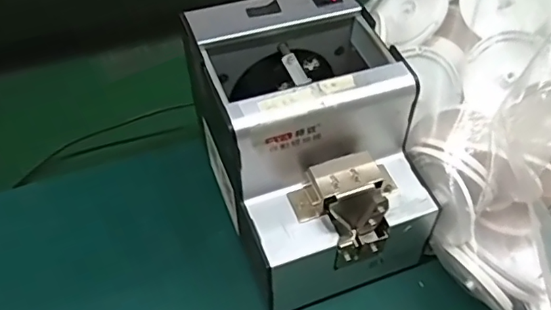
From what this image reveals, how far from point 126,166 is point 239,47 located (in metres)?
0.173

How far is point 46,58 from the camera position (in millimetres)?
911

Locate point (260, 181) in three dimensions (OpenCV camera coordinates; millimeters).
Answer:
(-9, 18, 358)

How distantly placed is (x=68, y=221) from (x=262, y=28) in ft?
0.780

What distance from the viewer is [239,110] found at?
31.9cm

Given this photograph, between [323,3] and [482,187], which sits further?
[323,3]

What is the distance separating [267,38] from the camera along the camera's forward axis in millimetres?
378

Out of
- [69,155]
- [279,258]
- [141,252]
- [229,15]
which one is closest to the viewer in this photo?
[279,258]

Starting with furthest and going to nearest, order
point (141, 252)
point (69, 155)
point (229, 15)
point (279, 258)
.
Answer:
point (69, 155), point (141, 252), point (229, 15), point (279, 258)

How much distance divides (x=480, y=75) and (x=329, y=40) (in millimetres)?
115

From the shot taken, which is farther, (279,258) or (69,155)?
(69,155)

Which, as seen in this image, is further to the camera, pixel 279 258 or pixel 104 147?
pixel 104 147

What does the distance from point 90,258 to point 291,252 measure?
19.7 cm

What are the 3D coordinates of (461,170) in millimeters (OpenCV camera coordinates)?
(126, 11, 349)

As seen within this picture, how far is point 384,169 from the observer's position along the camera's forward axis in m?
0.370

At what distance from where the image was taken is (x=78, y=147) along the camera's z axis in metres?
0.524

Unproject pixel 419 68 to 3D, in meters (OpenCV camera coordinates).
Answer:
(0.111, -0.067, 0.405)

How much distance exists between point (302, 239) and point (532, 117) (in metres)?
0.184

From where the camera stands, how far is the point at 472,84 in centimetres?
38.9

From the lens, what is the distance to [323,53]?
0.409 metres

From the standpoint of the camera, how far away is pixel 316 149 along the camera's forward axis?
0.369 m

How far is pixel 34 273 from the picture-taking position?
1.457 ft
